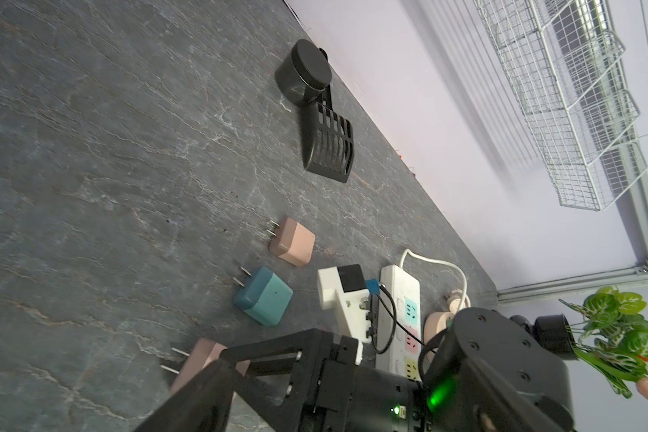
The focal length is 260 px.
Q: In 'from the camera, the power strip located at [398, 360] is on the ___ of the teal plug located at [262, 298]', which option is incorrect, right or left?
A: Left
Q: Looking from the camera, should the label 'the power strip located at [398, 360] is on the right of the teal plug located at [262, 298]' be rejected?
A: No
